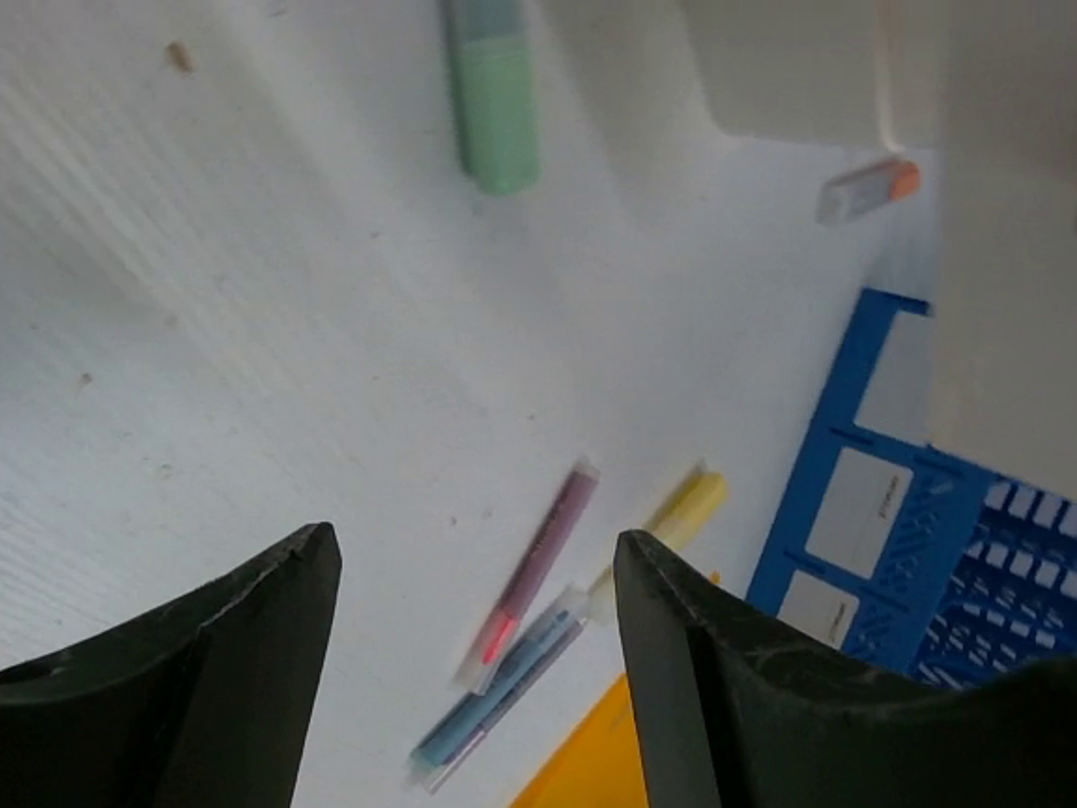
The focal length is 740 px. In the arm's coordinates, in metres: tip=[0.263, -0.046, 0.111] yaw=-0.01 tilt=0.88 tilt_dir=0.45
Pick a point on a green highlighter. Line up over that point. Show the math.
Green highlighter: at (487, 28)
Spot straight below the gripper: (233, 396)
Error right in the picture ≈ 0.096 m
Error up in the picture ≈ 0.088 m
Picture right, in the arm's axes = (cos(yaw), sin(yaw)) = (cos(-0.01), sin(-0.01)) = (1.000, -0.010)
Picture up, in the arm's axes = (-sin(yaw), cos(yaw)) = (0.010, 1.000)
Move = error right × picture right + error up × picture up = 0.096 × (1.000, -0.010) + 0.088 × (0.010, 1.000) = (0.097, 0.087) m
Target = tip + move = (0.263, -0.046) + (0.097, 0.087) = (0.360, 0.041) m
Length of the move = √(0.097² + 0.087²) = 0.130 m
Lined up already (within 0.02 m)? 0.130 ≥ 0.02, so no
